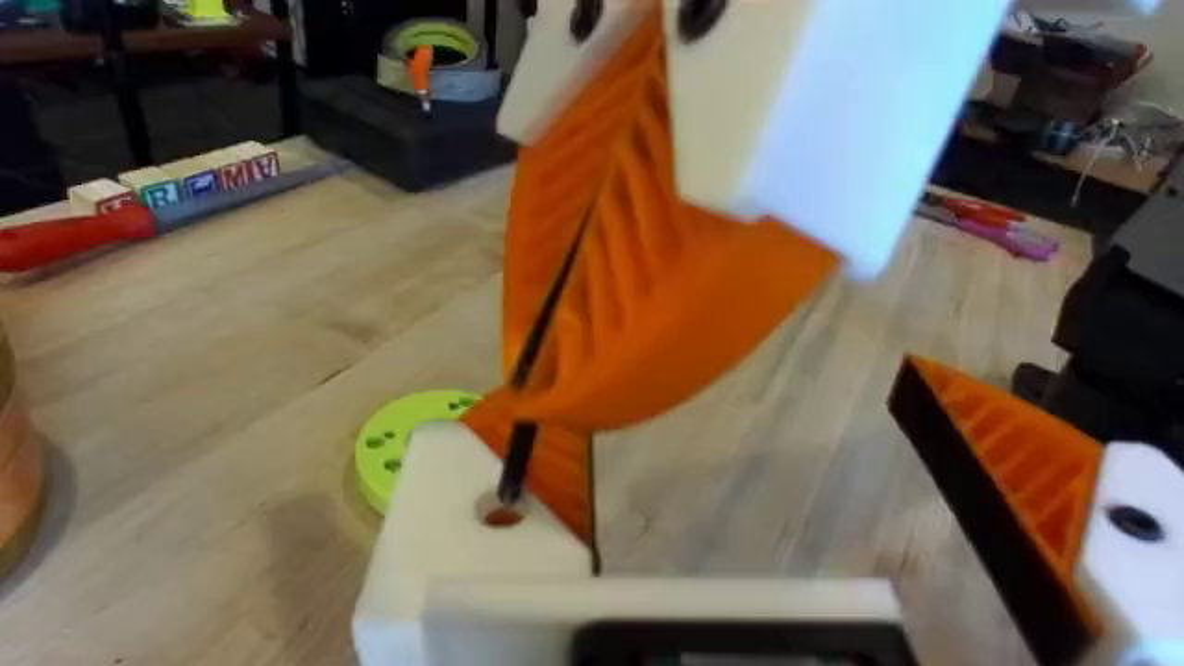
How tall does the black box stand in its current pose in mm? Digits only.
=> 61
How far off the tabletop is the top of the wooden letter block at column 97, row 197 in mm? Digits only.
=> 28
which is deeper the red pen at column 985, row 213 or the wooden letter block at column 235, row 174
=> red pen
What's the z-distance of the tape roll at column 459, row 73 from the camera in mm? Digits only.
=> 662
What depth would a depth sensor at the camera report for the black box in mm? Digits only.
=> 611
